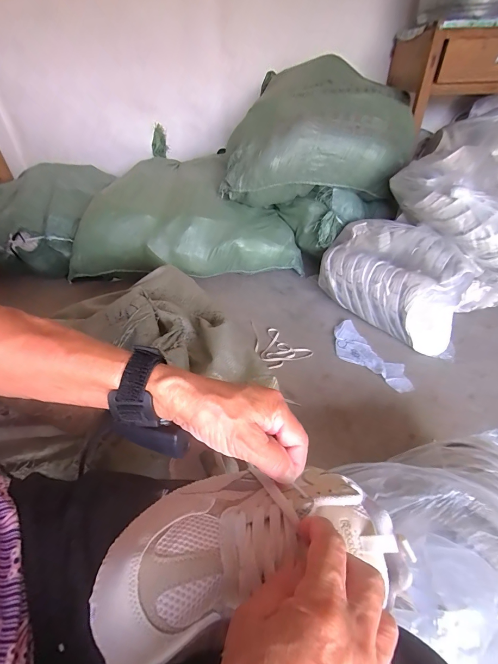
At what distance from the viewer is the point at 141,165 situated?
1.67 m

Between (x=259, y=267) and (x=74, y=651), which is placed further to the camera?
(x=259, y=267)

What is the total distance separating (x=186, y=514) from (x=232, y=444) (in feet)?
0.21

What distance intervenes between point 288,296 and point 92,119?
1693 millimetres

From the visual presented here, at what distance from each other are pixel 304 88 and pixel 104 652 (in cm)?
142.9

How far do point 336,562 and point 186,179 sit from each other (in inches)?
64.16

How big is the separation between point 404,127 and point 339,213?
0.33 meters

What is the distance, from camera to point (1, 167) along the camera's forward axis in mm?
1604

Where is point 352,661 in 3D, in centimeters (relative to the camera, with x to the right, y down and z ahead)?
(4.8, 15.2, 14.6)

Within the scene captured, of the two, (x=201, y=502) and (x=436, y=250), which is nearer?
(x=201, y=502)

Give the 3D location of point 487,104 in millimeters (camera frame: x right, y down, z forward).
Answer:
(931, -887, 1207)

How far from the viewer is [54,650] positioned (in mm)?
196

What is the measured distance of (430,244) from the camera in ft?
2.81

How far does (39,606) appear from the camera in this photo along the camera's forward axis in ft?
0.67

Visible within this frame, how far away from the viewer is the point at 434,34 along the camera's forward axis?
40.53 inches

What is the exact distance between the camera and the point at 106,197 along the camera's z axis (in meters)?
1.22

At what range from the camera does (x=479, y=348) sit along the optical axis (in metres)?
0.93

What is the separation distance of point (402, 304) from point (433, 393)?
253mm

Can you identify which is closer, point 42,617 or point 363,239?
point 42,617

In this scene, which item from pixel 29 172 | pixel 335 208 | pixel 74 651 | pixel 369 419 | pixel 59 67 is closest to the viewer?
pixel 74 651

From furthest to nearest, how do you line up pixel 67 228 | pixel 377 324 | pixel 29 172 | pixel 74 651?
pixel 29 172
pixel 67 228
pixel 377 324
pixel 74 651

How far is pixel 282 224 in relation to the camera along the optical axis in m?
1.33

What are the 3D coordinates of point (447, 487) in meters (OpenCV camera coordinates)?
(0.296, 0.232, 0.471)
